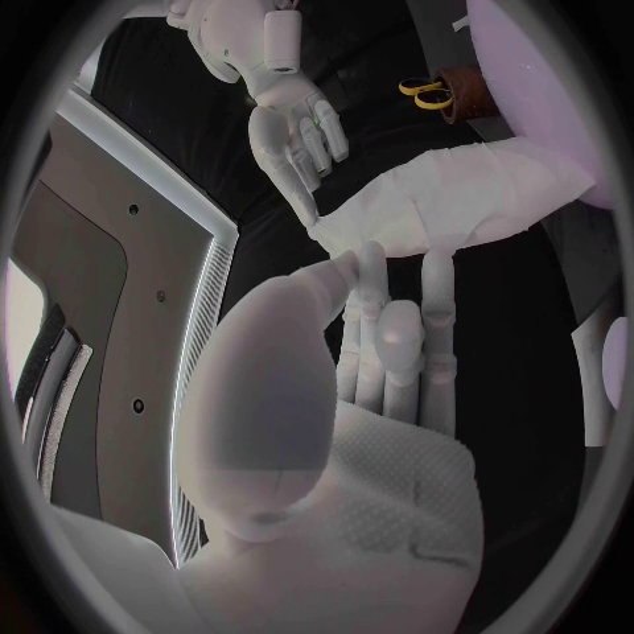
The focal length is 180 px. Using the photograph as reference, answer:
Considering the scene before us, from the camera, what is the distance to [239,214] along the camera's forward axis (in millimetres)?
1407

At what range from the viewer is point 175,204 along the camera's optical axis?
1.007m

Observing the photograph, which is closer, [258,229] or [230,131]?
[230,131]

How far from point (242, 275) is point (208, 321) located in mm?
390

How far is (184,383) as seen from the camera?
3.391ft

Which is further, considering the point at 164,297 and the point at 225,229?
the point at 225,229

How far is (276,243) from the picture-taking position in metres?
1.092

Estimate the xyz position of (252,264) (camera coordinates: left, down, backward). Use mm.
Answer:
(467, -304, -1202)

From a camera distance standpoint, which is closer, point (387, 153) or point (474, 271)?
point (474, 271)

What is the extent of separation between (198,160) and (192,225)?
409 millimetres

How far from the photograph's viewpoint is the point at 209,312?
48.34 inches

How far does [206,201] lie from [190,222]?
21.5 centimetres

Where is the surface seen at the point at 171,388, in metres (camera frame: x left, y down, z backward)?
(1.043, 0.397, -0.981)

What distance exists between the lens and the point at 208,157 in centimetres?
96.9

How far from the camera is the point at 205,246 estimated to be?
1.229 m

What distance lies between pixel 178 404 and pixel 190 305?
1.898 feet

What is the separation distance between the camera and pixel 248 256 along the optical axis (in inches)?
49.60

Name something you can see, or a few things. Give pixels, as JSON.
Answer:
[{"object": "scissors", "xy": [424, 91]}, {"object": "brown holder", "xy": [462, 99]}]
